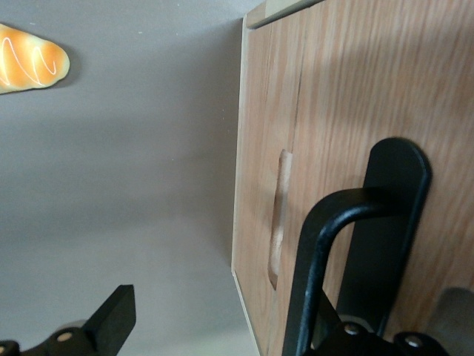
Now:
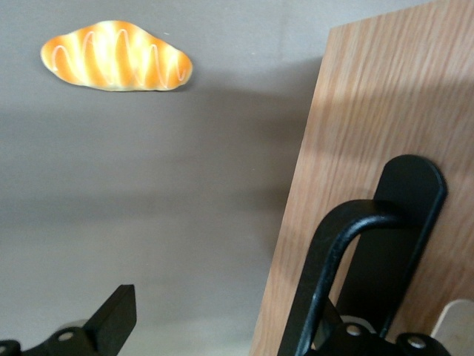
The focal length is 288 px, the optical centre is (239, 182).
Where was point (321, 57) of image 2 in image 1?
[224, 24]
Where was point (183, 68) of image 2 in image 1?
[51, 60]
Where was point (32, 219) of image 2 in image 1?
out of view
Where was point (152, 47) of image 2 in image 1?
[6, 40]
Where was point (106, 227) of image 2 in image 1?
[25, 238]
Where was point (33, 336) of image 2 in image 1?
out of view
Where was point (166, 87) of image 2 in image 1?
[40, 83]
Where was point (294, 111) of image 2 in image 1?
[205, 90]
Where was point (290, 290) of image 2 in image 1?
hidden
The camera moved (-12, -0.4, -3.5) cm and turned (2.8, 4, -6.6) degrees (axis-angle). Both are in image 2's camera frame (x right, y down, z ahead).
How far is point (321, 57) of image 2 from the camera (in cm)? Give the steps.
Match in image 1: (224, 24)
Lens distortion: small
Without the rotation = (224, 24) rotated by (-2.8, -4, 6.6) degrees = (222, 39)
Parallax in x = 222 - 321 = -99 px
Pixels from centre = 222 - 239 = -17 px
Depth = (focal length * move right - pixels from centre * move ahead) / parallax = (288 * (-12) - (-17) * (-3.5)) / (-99) = (-3456 - 59.5) / (-99) = -3515.5 / (-99) = 35.5 cm
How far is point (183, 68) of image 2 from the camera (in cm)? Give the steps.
Match in image 1: (51, 60)
Lens distortion: small
Without the rotation = (51, 60) rotated by (-2.8, -4, 6.6) degrees = (41, 49)
Parallax in x = 41 - 183 = -142 px
Pixels from centre = 41 - 239 = -198 px
Depth = (focal length * move right - pixels from centre * move ahead) / parallax = (288 * (-12) - (-198) * (-3.5)) / (-142) = (-3456 - 693) / (-142) = -4149 / (-142) = 29.2 cm
